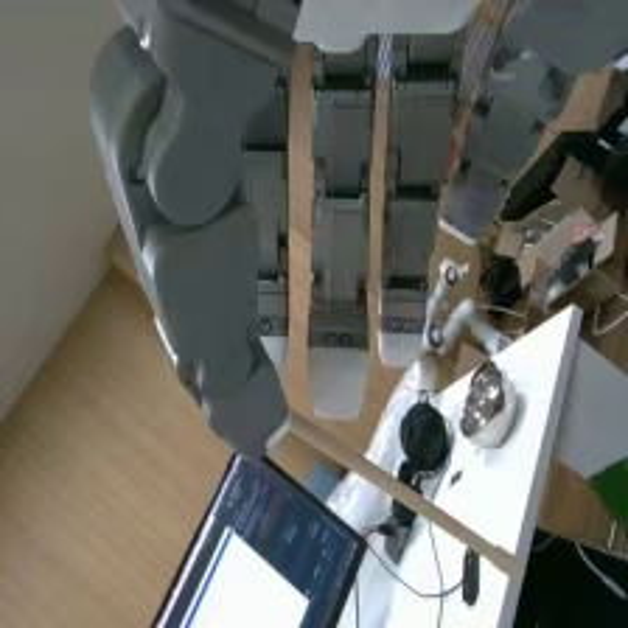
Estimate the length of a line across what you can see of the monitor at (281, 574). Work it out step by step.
True span ≈ 32.0 cm
Opposite edges: (197, 536), (342, 603)
Apparent span = √((342 - 197)² + (603 - 536)²) = 160 px
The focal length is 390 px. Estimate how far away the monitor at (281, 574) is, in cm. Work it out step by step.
Depth = focal length · true span / apparent span = 390 · 32.0 / 160 = 78.0 cm
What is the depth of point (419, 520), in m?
0.82
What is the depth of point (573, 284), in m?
1.73
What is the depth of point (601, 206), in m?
1.86
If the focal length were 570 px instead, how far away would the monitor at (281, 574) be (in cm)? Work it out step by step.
Depth = focal length · true span / apparent span = 570 · 32.0 / 160 = 114.0 cm
